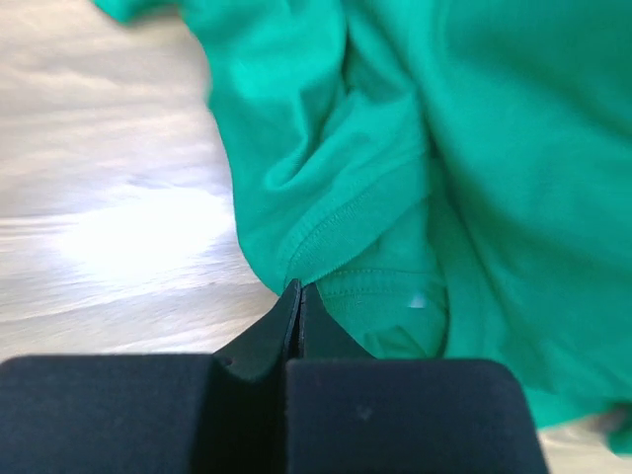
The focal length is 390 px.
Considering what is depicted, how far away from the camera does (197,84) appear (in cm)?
23.2

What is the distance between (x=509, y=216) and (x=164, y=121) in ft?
0.642

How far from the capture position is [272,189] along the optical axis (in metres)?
0.192

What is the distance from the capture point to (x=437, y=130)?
6.86 inches

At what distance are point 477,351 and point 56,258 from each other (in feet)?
0.816

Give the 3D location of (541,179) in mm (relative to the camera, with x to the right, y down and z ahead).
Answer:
(91, -26, 157)

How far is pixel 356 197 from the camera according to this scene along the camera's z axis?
17.5 centimetres

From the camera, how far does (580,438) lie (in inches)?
10.44

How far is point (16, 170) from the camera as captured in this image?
22.1 cm

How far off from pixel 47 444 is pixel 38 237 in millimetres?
241

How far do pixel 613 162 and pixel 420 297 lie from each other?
108 millimetres

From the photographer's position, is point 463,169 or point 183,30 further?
point 183,30

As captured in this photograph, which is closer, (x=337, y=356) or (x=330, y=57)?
(x=337, y=356)

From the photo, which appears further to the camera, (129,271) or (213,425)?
(129,271)

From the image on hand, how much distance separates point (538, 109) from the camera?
155 mm

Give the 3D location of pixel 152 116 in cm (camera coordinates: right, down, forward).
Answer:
(-9.9, -7.5, 22.9)

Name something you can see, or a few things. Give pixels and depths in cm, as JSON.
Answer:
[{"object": "green hem", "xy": [341, 222], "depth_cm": 16.8}]

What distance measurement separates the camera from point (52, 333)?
0.225 metres
